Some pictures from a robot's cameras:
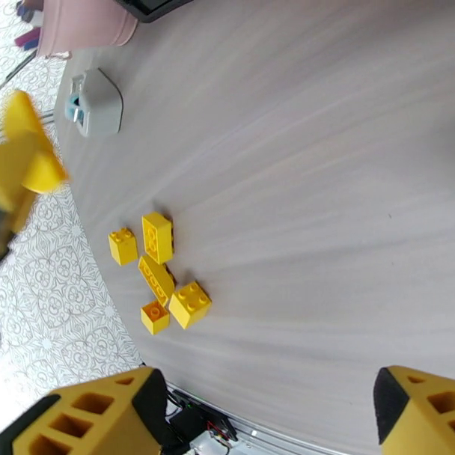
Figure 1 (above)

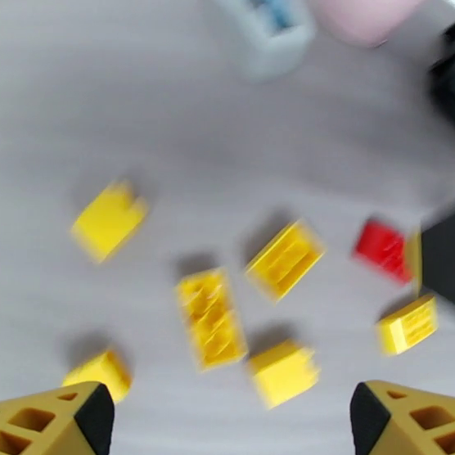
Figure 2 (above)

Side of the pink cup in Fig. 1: left.
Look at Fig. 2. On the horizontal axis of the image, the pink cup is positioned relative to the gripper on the right.
